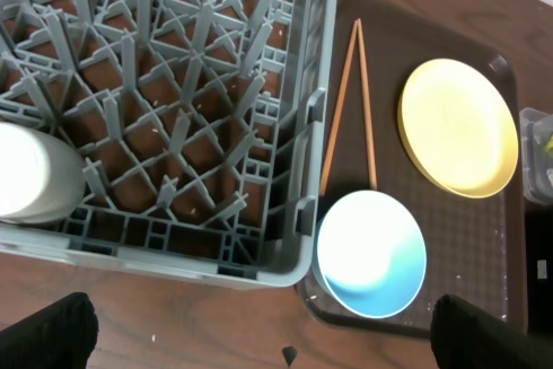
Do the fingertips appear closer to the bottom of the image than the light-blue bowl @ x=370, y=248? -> Yes
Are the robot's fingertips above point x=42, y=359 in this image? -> Yes
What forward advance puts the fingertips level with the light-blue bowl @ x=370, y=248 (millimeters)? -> 251 mm
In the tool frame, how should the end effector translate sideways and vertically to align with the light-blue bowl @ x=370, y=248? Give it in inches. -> Right by 4.7 in, down by 6.3 in
